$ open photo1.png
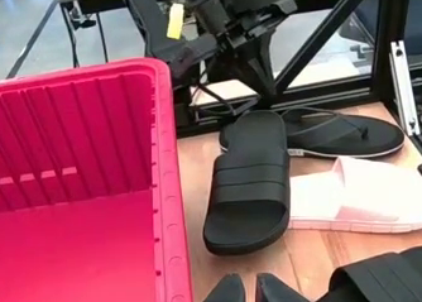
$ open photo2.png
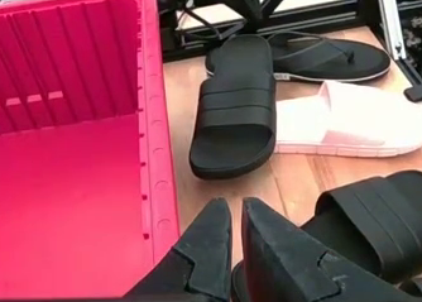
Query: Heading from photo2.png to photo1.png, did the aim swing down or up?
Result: up
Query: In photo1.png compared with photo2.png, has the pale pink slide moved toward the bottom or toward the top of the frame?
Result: toward the bottom
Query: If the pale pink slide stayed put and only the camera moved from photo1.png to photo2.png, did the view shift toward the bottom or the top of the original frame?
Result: the bottom
